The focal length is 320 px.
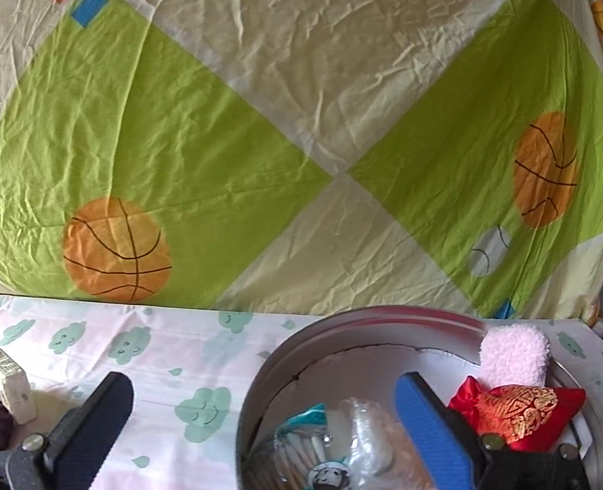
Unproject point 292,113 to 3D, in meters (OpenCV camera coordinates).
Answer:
(-0.005, -0.125, 0.281)

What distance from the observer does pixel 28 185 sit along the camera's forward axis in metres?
0.27

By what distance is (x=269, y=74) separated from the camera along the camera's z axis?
26.3 centimetres

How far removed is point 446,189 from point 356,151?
12.4 cm

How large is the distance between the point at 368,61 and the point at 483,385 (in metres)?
0.31

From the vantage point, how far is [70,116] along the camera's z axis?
250mm

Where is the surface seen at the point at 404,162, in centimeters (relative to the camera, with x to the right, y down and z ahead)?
(11.1, -9.0, 31.9)

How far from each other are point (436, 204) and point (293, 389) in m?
0.26

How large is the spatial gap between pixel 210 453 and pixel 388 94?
34.8 cm

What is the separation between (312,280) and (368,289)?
7.1 cm

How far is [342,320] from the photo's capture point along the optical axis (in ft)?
0.86

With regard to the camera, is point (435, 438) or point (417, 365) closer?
point (435, 438)

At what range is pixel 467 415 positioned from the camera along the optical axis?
19.5cm

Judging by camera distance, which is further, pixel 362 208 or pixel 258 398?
pixel 362 208

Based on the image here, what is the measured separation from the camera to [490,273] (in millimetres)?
367

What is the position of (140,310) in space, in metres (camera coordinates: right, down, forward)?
(-0.202, 0.079, 0.352)

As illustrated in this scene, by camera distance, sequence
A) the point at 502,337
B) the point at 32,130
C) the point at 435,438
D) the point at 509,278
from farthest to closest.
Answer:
the point at 509,278 > the point at 32,130 > the point at 502,337 > the point at 435,438

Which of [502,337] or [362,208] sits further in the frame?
[362,208]

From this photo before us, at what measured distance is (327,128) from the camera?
288 millimetres

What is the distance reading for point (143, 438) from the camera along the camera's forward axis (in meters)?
0.19

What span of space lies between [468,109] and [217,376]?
0.39m

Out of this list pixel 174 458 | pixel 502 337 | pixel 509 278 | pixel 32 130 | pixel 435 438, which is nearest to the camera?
pixel 435 438

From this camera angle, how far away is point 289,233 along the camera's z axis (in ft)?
1.11
